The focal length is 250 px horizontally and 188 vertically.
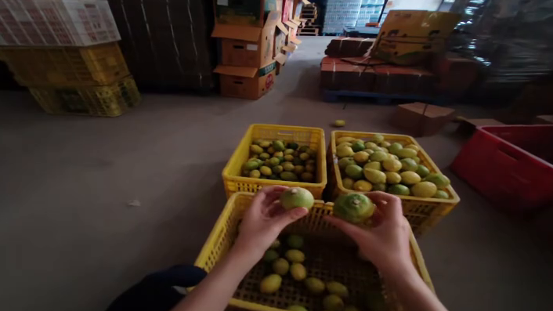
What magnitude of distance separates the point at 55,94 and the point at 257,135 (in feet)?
5.23

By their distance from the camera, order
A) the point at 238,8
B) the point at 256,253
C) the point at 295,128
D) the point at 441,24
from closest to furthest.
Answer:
the point at 256,253, the point at 295,128, the point at 238,8, the point at 441,24

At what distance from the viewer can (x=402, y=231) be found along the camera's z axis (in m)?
0.32

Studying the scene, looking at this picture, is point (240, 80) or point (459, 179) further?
point (240, 80)

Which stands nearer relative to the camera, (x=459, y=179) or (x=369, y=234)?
(x=369, y=234)

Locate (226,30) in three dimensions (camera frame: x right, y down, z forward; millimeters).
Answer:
(-352, -1175, 1675)

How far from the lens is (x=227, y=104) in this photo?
6.221ft

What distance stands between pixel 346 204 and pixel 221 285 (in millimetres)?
202

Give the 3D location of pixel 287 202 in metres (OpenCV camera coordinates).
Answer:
(0.014, 0.087, 0.355)

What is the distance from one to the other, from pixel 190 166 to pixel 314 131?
0.65 meters

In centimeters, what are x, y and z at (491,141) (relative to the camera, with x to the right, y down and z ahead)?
(96.2, -8.6, 117.5)

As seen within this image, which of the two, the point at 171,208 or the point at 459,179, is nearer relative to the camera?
the point at 171,208

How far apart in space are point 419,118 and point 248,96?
124.4cm

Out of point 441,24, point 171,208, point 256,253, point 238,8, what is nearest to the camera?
point 256,253

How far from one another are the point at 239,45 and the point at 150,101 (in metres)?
0.90

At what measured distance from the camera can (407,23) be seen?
6.515 ft

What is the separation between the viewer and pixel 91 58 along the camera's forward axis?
143.7 centimetres

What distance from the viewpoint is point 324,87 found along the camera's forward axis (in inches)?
80.24

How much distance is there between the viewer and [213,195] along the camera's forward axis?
114.0 cm

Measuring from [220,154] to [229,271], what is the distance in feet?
3.48

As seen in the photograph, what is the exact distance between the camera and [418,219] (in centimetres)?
90.7

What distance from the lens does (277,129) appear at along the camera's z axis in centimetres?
119.8

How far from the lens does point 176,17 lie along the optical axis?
1.64 metres
